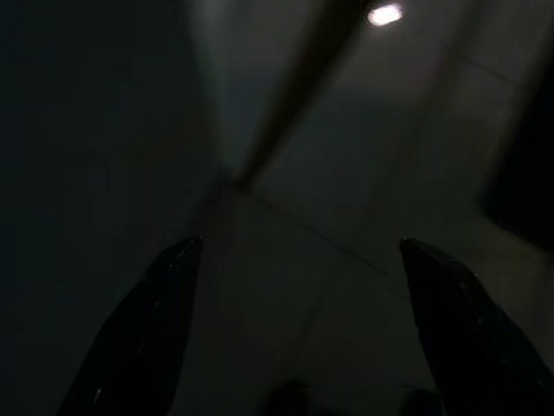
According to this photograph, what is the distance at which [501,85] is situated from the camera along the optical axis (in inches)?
32.25

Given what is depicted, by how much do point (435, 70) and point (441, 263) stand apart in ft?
2.825

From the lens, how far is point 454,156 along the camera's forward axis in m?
0.784

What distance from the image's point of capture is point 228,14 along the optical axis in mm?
820

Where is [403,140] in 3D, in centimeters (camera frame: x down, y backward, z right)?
(-15.4, -78.0, 28.5)

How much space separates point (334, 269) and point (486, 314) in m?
0.613

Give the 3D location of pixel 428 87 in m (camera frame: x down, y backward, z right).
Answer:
(-0.282, -0.802, 0.353)

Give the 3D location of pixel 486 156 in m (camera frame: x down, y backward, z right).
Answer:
(-0.121, -0.789, 0.479)

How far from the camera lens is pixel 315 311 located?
0.651 m

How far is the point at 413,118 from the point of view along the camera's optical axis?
78.8 centimetres

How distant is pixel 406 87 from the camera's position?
0.797m

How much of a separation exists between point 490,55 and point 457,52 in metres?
0.084

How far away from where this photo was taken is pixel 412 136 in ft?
2.568

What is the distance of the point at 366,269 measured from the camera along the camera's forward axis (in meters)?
0.686

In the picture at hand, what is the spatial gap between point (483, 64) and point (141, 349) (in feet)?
3.258

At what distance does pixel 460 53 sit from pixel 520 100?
181 millimetres

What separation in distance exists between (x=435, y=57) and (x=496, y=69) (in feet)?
0.502

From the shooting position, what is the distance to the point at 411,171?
0.771m
